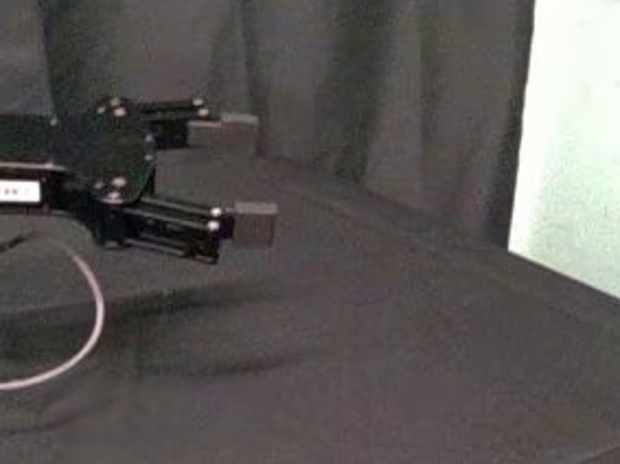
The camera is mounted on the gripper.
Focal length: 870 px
The spot at [467, 298] has a depth from the camera of 542 millimetres.
The depth of the spot at [64, 276] is 566 millimetres.
The distance between the lens and the spot at [338, 314] is 517 millimetres.
The spot at [101, 421] has a depth from the camera of 392 millimetres.
